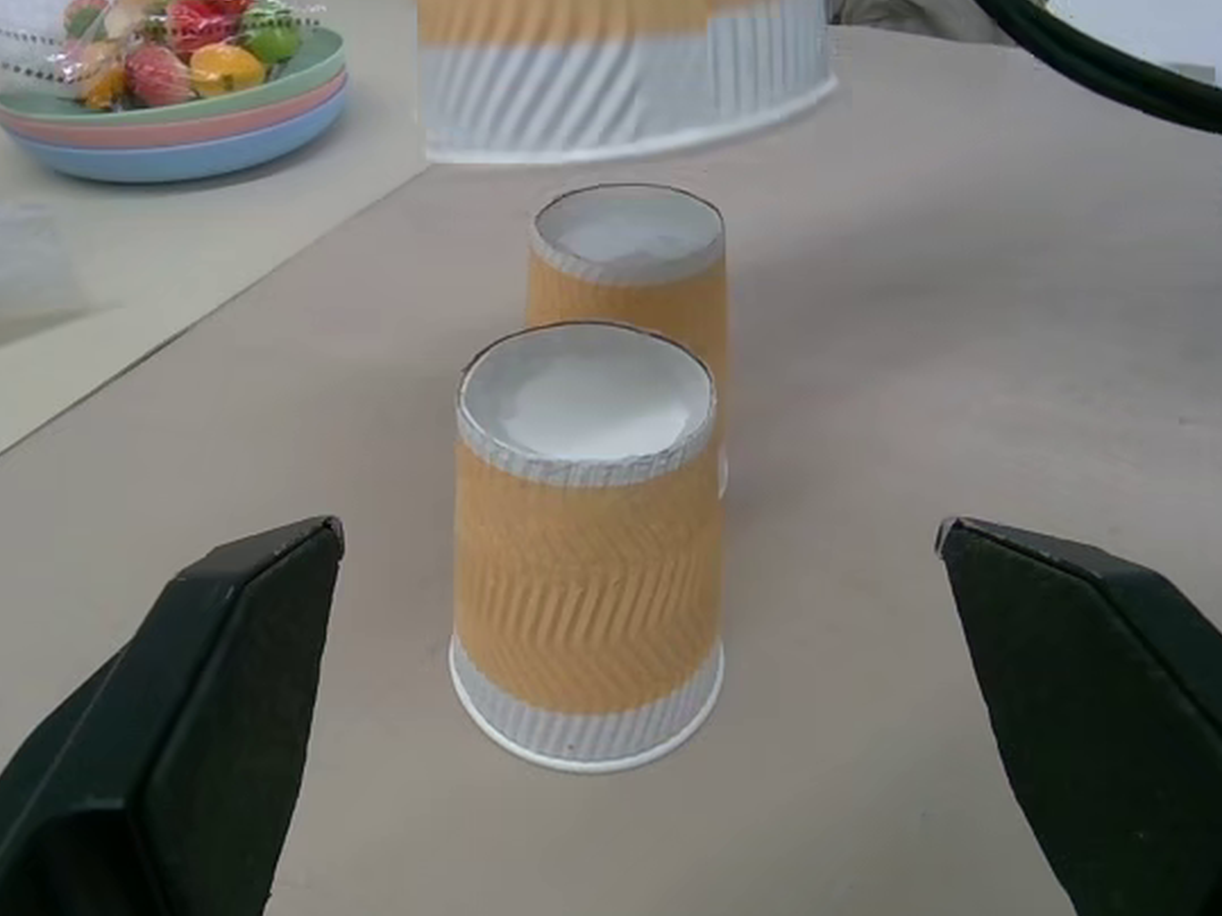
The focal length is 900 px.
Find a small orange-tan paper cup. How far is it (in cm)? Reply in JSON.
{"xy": [590, 513], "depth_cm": 16.9}
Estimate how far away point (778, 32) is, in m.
0.137
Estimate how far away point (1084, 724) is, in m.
0.074
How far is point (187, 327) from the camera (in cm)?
36.6
